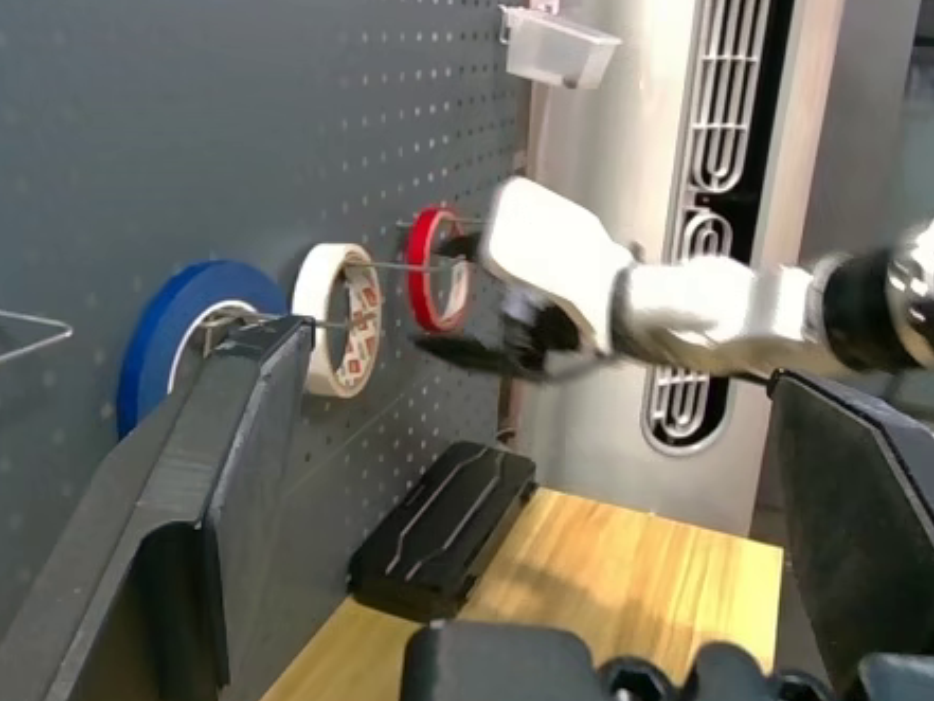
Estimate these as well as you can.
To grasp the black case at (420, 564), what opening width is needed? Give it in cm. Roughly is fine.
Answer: Close to 8 centimetres.
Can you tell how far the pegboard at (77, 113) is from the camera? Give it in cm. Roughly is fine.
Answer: It's 31 centimetres away.
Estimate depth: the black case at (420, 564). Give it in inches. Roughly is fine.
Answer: It's 23 inches away.
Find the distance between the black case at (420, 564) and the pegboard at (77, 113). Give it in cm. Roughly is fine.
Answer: Approximately 38 centimetres.
